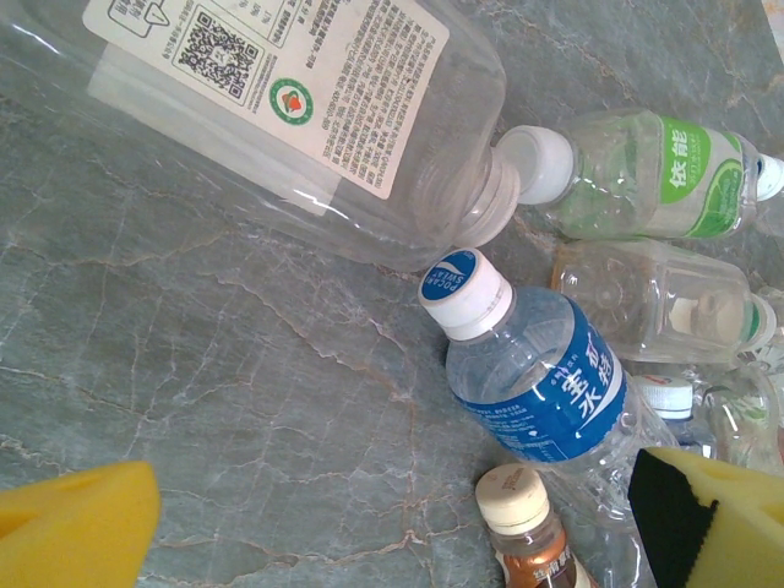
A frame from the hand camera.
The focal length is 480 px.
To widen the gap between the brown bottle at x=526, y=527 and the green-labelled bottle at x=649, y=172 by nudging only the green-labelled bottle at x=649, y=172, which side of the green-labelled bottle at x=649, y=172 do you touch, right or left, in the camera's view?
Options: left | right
left
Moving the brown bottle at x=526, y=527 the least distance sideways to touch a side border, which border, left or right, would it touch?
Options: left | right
right
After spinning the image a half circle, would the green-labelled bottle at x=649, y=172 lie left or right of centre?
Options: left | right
left
